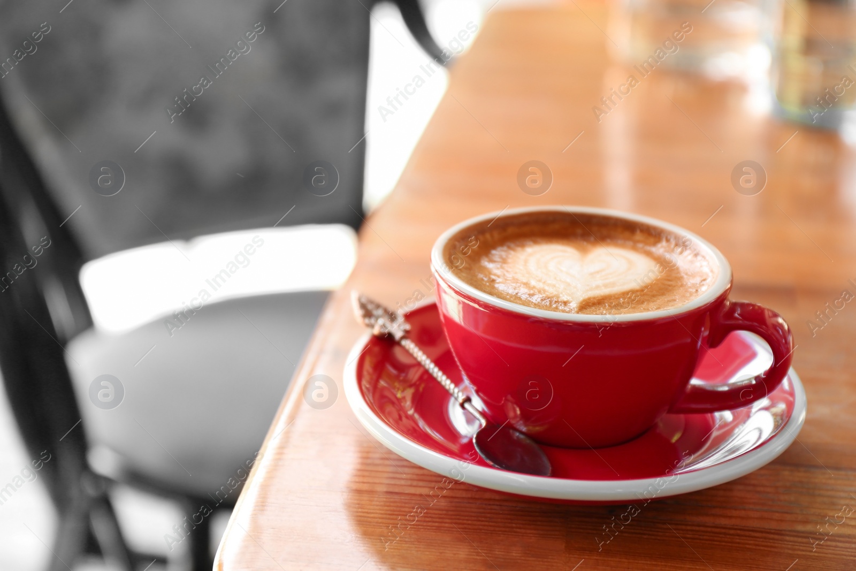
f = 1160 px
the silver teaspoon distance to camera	39 centimeters.
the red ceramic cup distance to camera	37 centimeters.
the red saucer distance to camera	38 centimeters.
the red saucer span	15 centimeters.
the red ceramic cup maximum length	11 centimeters.
